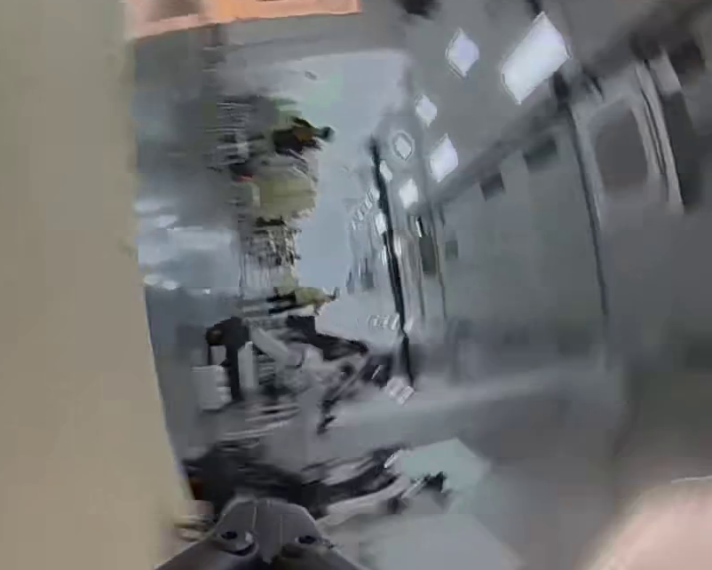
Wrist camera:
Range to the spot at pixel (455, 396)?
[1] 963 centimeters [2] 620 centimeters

2

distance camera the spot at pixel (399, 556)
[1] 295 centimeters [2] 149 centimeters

1

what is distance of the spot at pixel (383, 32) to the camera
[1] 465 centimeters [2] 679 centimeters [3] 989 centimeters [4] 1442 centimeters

2

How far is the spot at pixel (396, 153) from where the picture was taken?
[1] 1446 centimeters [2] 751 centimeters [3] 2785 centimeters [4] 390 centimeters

2

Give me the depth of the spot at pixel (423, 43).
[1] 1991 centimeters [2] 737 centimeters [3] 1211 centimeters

2

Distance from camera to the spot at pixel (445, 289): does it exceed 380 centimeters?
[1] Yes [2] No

1

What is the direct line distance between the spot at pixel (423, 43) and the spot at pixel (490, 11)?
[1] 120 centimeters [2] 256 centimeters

1

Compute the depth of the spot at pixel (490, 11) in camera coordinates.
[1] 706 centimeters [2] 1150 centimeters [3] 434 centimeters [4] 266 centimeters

1

